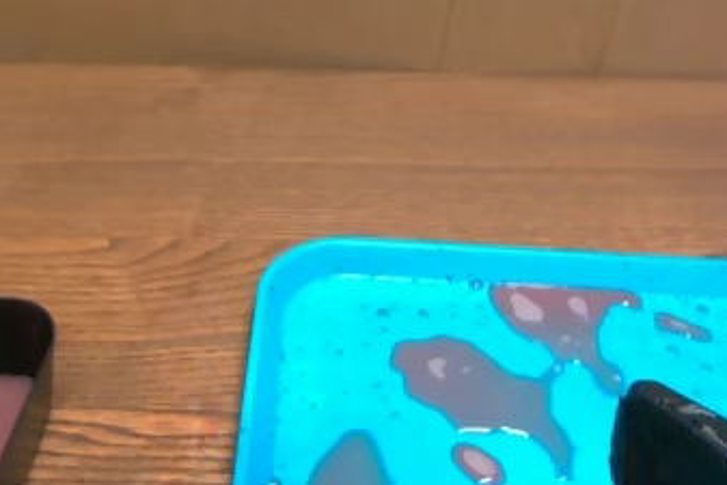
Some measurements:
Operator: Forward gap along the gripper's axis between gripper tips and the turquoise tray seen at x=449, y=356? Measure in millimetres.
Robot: 183
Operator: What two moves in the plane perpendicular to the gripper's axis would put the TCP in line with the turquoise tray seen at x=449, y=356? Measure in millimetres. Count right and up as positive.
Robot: +81, -153
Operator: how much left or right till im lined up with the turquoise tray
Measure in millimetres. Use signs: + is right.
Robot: +81
